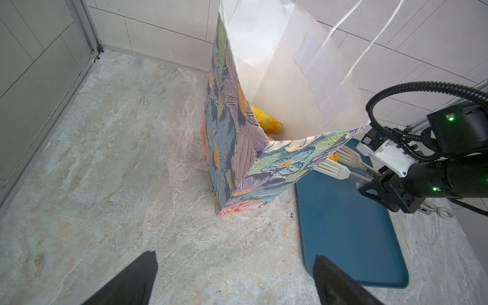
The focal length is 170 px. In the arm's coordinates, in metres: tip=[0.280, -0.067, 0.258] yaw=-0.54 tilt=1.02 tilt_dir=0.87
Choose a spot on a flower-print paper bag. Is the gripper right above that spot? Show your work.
Flower-print paper bag: pixel (268, 57)
Spot straight below the gripper: (197, 266)
Gap right in the picture ≈ 0.078 m
Gap up in the picture ≈ 0.306 m
Picture right, in the arm's axes = (cos(yaw), sin(yaw)) = (cos(-0.54), sin(-0.54)) = (0.858, -0.514)
Picture up, in the arm's axes = (-sin(yaw), cos(yaw)) = (0.514, 0.858)
Move = gap right × picture right + gap up × picture up = 0.078 × (0.858, -0.514) + 0.306 × (0.514, 0.858) = (0.224, 0.222) m
New position = tip + move = (0.280, -0.067) + (0.224, 0.222) = (0.504, 0.155) m
Distance to move = √(0.224² + 0.222²) = 0.315 m
Lined up (within 0.02 m)? 0.315 ≥ 0.02, so no
